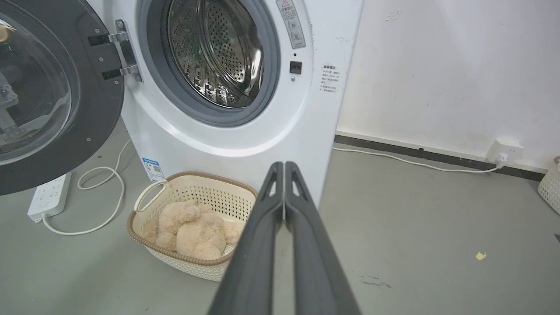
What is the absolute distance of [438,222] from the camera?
0.70 m

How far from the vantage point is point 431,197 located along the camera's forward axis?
0.79 metres

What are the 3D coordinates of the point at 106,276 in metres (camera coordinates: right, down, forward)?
(-0.449, 0.320, 0.544)

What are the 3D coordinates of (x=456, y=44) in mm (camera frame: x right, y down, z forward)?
(607, -374, 707)

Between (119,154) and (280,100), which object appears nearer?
(280,100)

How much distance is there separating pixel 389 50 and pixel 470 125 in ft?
1.48

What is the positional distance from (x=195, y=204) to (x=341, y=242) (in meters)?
0.46

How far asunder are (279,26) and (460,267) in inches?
30.52

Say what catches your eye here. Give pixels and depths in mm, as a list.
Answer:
- power strip (48, 197): 719 mm

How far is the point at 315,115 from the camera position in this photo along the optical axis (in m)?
0.43

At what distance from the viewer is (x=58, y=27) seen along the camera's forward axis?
38.4 cm

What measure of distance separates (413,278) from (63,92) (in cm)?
93.1

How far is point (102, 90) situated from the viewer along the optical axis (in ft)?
1.59

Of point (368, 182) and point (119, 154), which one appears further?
point (119, 154)

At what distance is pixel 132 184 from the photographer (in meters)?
0.81

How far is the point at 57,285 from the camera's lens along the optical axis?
1.700 feet

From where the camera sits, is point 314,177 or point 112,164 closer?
point 314,177

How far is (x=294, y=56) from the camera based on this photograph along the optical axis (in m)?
0.40
